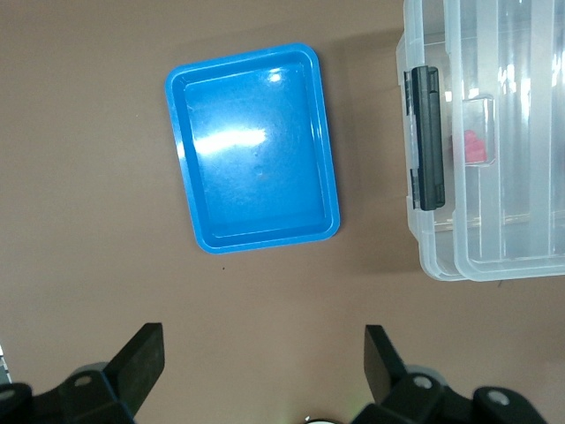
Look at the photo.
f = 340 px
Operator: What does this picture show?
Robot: Two black gripper fingers reach in over a plain tan surface holding a shallow blue tray and a clear plastic container with a dark latch.
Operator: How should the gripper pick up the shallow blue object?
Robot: Grip it gently by the rim.
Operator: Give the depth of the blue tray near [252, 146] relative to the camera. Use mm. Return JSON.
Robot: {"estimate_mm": 614}
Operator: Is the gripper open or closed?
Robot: The gripper is open, with its two fingers spread well apart.
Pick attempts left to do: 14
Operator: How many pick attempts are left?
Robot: 14 pick attempts
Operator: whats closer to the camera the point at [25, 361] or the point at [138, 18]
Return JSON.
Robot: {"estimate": "point at [138, 18]"}
